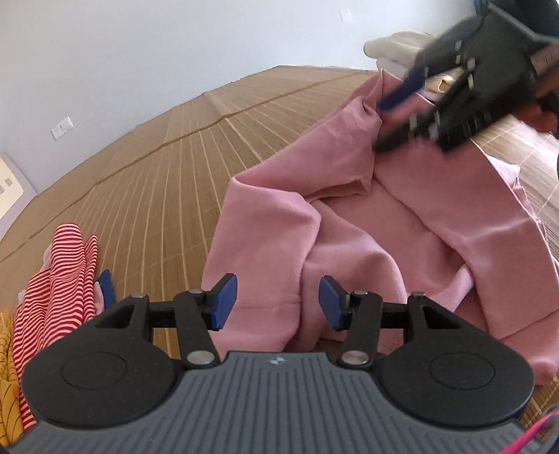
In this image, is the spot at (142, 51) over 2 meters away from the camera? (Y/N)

N

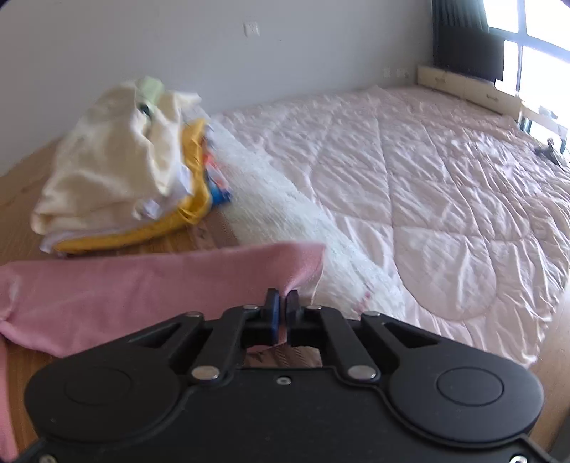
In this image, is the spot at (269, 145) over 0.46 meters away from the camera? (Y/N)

Y

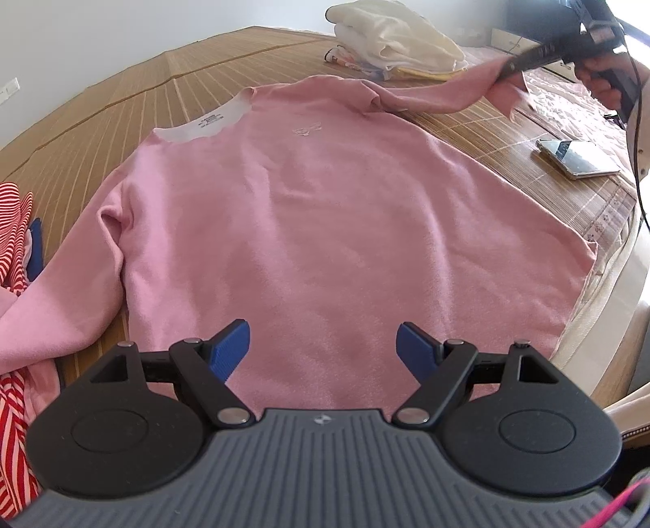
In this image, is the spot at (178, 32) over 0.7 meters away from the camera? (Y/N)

Y

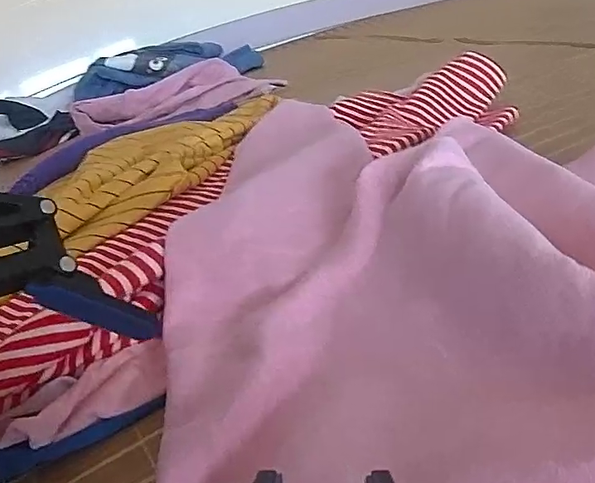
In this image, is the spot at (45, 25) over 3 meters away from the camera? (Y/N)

N

